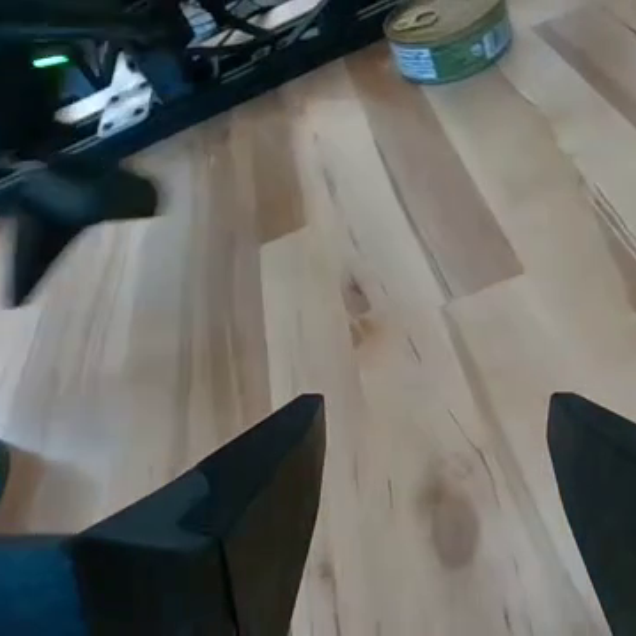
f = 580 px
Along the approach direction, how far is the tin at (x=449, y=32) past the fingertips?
The forward distance from the fingertips along the approach axis to the tin at (x=449, y=32) is 321 millimetres.

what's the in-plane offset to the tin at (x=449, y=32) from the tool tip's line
Relative to where the gripper currently aims, the tin at (x=449, y=32) lies 26 millimetres right and 106 millimetres up.

